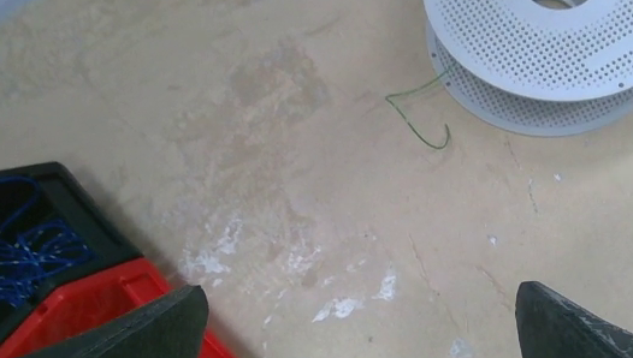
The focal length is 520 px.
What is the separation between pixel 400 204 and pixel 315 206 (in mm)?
68

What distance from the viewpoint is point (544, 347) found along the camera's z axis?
115mm

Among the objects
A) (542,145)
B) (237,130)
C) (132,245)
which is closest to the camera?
(542,145)

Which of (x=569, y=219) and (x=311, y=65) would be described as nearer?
(x=569, y=219)

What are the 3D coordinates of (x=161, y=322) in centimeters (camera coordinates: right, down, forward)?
(-3.4, 3.3, 12.1)

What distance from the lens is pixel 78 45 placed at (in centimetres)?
53.6

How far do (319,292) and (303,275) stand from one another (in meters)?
0.019

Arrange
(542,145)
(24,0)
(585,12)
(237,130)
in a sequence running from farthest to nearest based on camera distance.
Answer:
(24,0), (237,130), (542,145), (585,12)

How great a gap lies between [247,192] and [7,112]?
25.8cm

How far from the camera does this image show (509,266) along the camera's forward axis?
368mm

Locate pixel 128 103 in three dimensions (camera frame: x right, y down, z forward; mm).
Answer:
(-168, -67, 500)

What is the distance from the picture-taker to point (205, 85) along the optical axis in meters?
0.485

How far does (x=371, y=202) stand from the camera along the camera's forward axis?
41.1 cm

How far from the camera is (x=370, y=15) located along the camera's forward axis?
0.467 meters

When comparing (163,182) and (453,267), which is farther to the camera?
(163,182)

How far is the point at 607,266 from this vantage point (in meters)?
0.350

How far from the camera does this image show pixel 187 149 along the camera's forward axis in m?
0.469

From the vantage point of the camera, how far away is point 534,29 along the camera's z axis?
0.352 meters

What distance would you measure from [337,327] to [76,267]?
0.620ft

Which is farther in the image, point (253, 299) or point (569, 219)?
point (253, 299)

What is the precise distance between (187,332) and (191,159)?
34.3 centimetres

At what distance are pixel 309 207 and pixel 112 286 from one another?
0.506 ft

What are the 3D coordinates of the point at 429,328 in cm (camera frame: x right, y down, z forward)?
(8.3, 11.1, 36.9)
